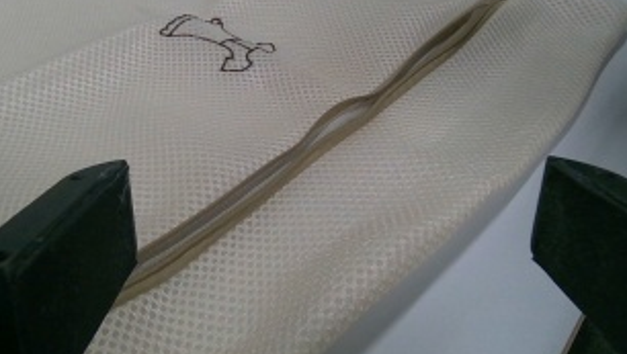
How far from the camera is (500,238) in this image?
0.643 ft

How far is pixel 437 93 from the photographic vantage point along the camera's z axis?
25.5cm

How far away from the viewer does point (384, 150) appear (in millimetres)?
221

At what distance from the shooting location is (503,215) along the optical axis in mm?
203

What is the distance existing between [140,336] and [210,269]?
0.035 m

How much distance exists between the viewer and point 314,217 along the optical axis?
19.3cm

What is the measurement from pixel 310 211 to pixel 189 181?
2.35 inches

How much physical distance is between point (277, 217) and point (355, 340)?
59 millimetres

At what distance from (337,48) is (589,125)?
0.151 metres

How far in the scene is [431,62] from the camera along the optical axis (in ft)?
0.896

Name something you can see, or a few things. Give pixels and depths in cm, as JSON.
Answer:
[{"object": "zipper", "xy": [314, 142], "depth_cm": 22.8}]

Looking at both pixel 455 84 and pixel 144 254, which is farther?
pixel 455 84

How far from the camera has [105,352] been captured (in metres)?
0.158

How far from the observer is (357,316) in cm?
15.6

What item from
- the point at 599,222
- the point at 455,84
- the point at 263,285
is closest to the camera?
the point at 599,222

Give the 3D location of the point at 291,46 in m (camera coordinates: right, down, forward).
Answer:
(-0.015, -0.087, 0.290)

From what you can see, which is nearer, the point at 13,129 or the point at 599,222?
the point at 599,222

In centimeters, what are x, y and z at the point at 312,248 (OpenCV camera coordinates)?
(-0.1, 2.9, 18.2)
